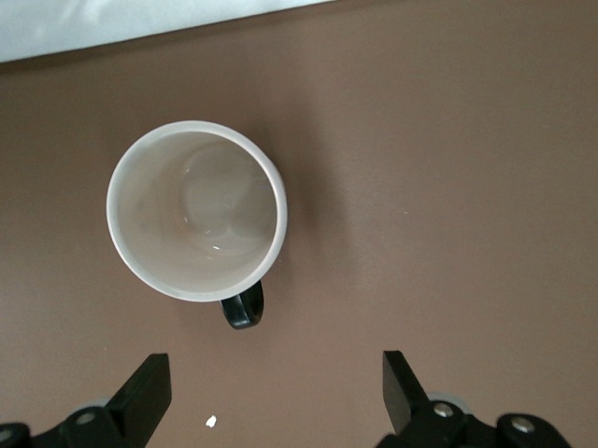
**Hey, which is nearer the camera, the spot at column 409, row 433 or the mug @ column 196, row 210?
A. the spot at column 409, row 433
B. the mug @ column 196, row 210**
A

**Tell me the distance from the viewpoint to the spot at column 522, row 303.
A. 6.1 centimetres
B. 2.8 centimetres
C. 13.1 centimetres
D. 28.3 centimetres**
D

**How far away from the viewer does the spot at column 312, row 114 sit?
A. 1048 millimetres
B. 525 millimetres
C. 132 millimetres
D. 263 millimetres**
D

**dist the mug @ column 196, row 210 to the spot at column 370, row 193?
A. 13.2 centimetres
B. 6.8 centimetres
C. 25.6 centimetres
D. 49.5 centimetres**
A

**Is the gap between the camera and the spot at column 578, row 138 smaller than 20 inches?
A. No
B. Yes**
B

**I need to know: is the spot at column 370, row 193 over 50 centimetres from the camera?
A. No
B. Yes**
A

